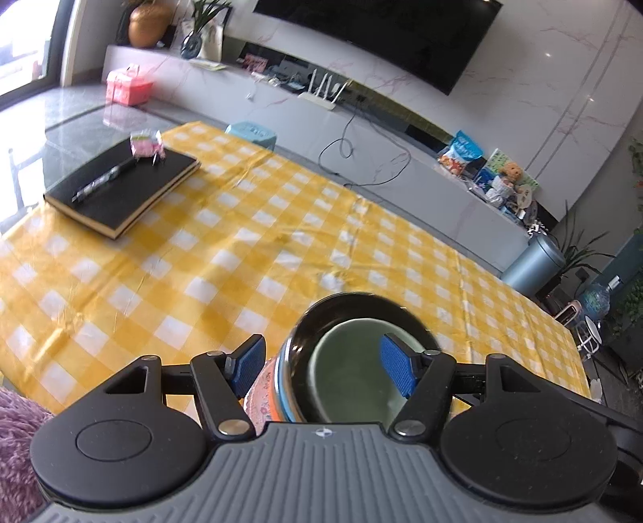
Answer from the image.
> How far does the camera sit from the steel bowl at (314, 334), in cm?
18.5 centimetres
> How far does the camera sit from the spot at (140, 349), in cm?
22.1 centimetres
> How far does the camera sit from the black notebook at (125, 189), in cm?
30.5 centimetres
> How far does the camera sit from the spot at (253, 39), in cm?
138.1 centimetres
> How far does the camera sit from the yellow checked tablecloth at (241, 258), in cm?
34.3 centimetres
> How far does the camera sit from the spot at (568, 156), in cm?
130.8 centimetres
